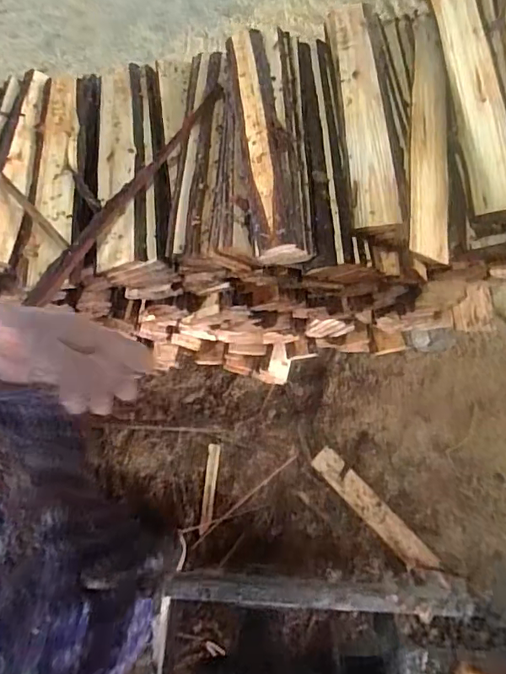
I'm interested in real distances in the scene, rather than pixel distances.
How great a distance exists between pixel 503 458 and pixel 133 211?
1.11 meters

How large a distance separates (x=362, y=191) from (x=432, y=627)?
527 mm

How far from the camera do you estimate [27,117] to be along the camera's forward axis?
34.75 inches

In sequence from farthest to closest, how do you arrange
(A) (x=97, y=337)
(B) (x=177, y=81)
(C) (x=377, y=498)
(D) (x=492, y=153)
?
(C) (x=377, y=498) → (B) (x=177, y=81) → (D) (x=492, y=153) → (A) (x=97, y=337)

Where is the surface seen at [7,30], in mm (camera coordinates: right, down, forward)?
(-956, -1177, 1784)

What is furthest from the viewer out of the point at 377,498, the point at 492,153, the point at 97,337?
the point at 377,498

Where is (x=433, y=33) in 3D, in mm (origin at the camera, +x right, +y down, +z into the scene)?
(337, -562, 858)

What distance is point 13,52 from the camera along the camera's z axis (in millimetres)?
1780

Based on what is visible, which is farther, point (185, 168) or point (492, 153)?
point (185, 168)

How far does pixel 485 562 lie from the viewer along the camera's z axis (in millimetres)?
1312

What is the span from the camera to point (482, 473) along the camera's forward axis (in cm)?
138.6

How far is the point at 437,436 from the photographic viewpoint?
1428 mm

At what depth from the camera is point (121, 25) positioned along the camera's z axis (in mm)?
1822

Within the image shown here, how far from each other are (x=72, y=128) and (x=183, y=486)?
892 mm

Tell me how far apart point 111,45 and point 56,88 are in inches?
46.12

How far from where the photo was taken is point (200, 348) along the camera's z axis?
48.45 inches

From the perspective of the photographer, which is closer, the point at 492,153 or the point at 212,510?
the point at 492,153

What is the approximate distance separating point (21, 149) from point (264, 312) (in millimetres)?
527

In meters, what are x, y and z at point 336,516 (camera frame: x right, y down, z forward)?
(0.194, 0.400, 1.347)

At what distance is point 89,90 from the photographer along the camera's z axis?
36.82 inches

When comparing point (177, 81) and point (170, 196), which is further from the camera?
point (177, 81)

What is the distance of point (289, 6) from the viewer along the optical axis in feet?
6.35

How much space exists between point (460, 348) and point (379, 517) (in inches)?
19.68
